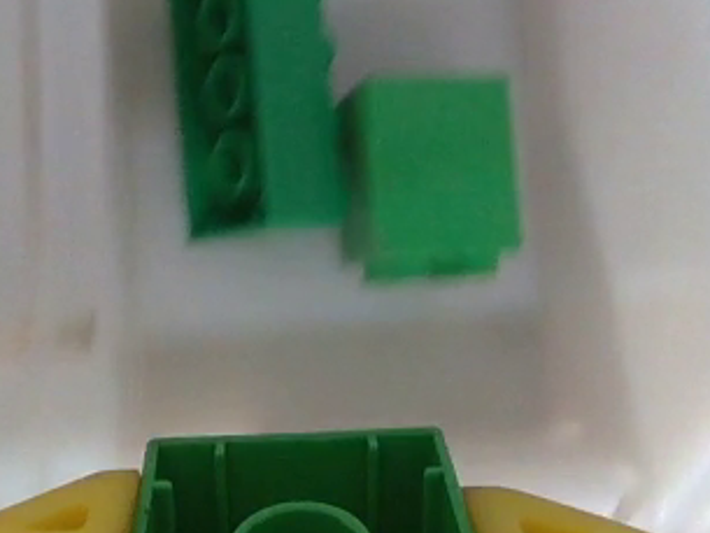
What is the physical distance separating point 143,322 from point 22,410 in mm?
78

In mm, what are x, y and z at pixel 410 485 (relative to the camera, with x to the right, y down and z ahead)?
(5, 21, 91)

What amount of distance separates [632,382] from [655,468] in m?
0.017

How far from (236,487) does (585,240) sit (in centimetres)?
13.2

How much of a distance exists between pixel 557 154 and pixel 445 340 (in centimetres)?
5.1

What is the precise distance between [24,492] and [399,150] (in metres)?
0.098

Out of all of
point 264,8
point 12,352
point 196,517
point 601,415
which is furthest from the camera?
point 601,415

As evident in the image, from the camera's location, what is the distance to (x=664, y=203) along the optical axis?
173mm

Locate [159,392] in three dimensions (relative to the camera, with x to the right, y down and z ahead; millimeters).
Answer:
(-45, 28, 209)

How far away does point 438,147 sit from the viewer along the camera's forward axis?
19.1 cm

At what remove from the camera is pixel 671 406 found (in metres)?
0.175

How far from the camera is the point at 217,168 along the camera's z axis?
19.4 centimetres

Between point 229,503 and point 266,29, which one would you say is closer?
point 229,503

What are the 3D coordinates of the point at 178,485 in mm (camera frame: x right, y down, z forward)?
(-17, 21, 88)

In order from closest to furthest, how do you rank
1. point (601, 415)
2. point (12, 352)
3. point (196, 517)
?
point (196, 517)
point (12, 352)
point (601, 415)

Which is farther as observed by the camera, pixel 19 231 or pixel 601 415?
pixel 601 415

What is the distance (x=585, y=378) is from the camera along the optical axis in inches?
8.27

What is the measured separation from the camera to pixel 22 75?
0.133 metres

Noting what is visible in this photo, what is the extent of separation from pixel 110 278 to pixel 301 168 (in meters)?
0.059

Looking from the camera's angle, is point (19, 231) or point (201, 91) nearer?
point (19, 231)

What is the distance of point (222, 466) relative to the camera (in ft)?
0.287

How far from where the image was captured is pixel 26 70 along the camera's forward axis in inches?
5.23

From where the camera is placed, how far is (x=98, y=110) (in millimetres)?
135
